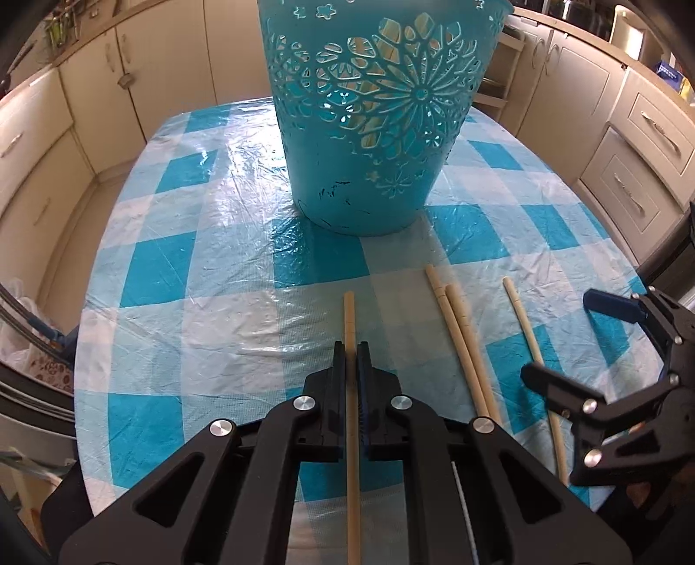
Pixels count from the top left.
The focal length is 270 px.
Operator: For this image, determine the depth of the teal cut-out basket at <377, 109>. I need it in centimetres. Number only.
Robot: 9.4
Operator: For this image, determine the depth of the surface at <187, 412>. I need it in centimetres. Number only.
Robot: 10.5
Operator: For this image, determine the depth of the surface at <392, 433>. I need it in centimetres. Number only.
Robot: 6.6
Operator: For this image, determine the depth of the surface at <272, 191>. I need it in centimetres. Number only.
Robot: 19.0
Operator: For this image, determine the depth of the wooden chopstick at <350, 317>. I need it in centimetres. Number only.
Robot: 14.0
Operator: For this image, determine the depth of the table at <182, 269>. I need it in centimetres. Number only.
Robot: 14.9
